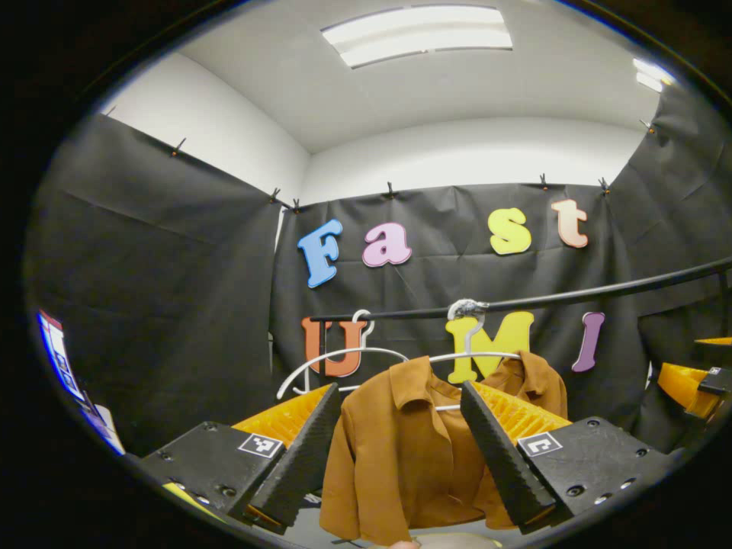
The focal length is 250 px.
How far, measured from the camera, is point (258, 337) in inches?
41.40

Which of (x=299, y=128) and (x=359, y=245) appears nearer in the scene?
(x=359, y=245)

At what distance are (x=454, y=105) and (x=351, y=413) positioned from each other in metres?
2.594

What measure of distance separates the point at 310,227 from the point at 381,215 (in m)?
0.393

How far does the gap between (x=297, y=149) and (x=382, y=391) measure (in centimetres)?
288.1

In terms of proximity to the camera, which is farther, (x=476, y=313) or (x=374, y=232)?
(x=374, y=232)

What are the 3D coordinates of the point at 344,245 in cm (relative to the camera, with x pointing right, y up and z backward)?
(-10.4, 15.1, -114.8)

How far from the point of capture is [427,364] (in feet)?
1.023

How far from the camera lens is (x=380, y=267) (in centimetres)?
105.7

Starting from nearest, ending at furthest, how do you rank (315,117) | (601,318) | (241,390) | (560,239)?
(601,318), (560,239), (241,390), (315,117)

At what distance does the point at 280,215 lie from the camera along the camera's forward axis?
4.612ft

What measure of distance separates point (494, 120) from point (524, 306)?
2.361m

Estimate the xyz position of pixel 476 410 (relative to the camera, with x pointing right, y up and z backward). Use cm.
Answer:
(5.6, -8.4, -10.4)

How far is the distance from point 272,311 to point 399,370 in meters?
0.992

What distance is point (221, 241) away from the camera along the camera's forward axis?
102.0 cm

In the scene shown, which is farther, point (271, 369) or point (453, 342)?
point (271, 369)

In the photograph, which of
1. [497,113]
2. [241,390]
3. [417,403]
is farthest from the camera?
[497,113]

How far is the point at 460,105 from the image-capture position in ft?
5.467

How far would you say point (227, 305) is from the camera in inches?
38.29

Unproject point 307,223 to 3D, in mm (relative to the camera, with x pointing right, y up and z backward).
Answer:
(-328, 312, -1309)

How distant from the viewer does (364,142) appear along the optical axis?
2254mm

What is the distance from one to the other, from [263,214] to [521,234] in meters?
1.297

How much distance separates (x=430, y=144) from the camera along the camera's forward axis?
1823mm
